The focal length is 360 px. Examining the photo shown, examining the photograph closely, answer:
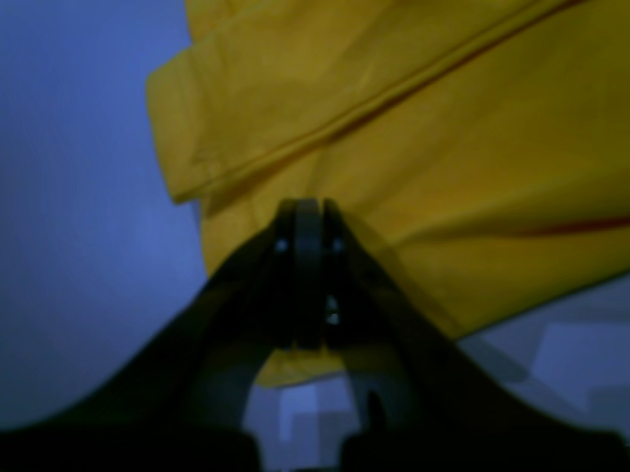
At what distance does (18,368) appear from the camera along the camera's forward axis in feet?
0.668

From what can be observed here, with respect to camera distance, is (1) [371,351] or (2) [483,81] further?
(2) [483,81]

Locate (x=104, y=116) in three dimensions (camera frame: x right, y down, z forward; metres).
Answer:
(-0.113, -0.064, 0.188)

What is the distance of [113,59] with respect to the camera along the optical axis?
0.187 m

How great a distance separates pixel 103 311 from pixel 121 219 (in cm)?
4.8

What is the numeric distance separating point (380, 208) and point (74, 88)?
0.629ft

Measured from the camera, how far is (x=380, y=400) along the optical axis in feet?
0.250

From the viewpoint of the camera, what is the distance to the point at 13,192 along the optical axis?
0.714 ft

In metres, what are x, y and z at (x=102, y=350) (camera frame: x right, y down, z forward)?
(-0.107, 0.058, 0.175)

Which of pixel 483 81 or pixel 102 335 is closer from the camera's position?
pixel 483 81

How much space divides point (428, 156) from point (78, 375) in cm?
19.9

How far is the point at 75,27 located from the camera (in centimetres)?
20.3

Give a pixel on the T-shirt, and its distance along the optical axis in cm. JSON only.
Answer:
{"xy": [436, 131], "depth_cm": 12.2}

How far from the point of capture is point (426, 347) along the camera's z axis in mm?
65

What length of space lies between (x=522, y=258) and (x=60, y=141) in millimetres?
238

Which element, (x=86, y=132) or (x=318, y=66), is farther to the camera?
(x=86, y=132)

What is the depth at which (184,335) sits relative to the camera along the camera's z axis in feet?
0.216

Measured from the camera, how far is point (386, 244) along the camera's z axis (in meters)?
0.122
